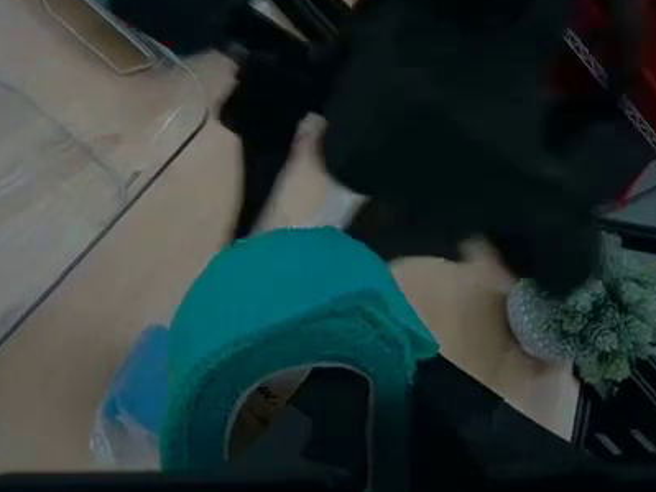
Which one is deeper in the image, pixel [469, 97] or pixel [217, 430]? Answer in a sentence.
Out of pixel [217, 430] and pixel [469, 97], the one further from the camera is pixel [469, 97].

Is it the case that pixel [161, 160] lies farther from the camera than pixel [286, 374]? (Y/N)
Y

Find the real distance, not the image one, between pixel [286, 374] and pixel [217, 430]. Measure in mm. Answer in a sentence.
Going straight from pixel [286, 374] to pixel [217, 430] covers 16 millimeters.

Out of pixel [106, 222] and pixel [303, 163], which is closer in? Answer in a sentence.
In the depth comparison of pixel [106, 222] and pixel [303, 163], the closer one is pixel [106, 222].

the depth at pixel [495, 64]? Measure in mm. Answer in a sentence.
The z-distance from the camera to pixel [495, 64] is 146 millimeters.

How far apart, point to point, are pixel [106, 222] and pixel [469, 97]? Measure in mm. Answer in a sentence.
A straight line from pixel [106, 222] to pixel [469, 97] would be 294 millimeters long.

